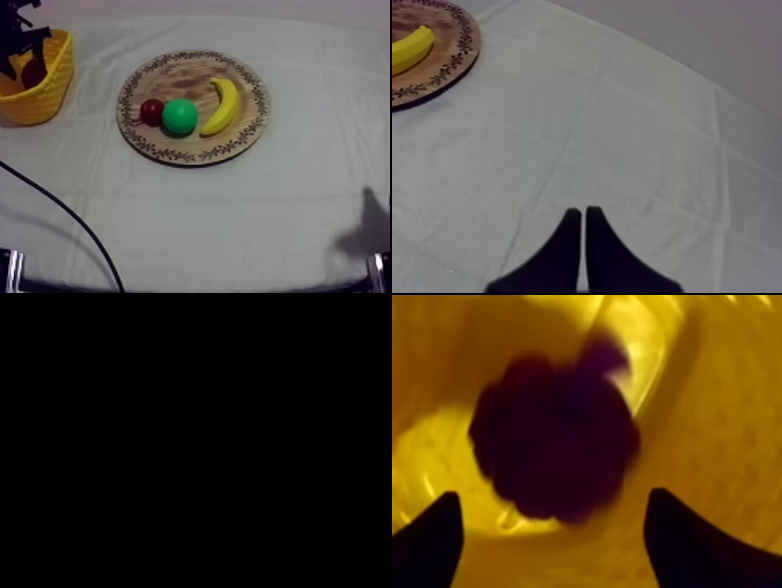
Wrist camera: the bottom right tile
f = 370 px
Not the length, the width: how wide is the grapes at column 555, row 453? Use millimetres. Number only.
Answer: 93
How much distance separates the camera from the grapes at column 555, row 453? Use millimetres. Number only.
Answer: 208
